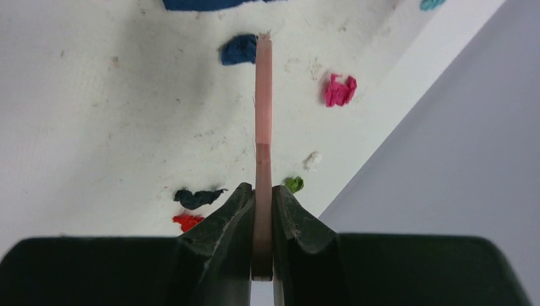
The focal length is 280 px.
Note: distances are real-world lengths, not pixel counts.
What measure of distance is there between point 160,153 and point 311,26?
0.866 ft

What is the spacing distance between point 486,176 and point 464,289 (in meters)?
0.665

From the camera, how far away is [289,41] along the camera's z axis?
36.0 centimetres

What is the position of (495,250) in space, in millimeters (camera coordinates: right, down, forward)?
(27, 12, 32)

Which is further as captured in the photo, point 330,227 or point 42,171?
point 330,227

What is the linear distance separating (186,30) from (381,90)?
39.2cm

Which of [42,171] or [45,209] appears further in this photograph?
[45,209]

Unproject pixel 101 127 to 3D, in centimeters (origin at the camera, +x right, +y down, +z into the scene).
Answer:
(-18.8, -2.9, 30.9)

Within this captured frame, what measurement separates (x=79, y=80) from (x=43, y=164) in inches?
4.35

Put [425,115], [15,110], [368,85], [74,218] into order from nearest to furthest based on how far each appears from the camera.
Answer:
[15,110] → [74,218] → [368,85] → [425,115]

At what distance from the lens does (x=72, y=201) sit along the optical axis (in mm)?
352

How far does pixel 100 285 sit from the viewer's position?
28 mm

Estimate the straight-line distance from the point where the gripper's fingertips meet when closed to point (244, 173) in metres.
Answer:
0.346

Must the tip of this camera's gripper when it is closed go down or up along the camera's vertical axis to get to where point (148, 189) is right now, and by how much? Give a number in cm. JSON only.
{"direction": "down", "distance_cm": 3.5}

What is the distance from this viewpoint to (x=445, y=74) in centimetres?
61.3

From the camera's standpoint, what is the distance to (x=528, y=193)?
1.633 ft

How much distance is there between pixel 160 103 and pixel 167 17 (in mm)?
98

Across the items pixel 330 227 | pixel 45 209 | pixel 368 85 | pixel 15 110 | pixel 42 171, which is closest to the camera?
pixel 15 110

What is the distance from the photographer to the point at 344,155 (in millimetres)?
631

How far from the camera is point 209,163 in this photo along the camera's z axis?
433 mm

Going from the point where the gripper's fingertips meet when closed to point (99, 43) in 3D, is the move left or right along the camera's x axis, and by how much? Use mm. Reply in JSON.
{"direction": "left", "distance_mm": 155}

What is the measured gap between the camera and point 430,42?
20.11 inches

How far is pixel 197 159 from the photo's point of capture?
16.34 inches

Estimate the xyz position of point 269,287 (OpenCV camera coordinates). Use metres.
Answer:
(0.005, 0.385, 0.785)

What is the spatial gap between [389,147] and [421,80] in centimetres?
17.8

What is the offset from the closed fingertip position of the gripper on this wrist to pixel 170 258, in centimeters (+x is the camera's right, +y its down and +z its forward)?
(-0.8, -0.6, -11.9)

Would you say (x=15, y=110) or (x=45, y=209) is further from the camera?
(x=45, y=209)
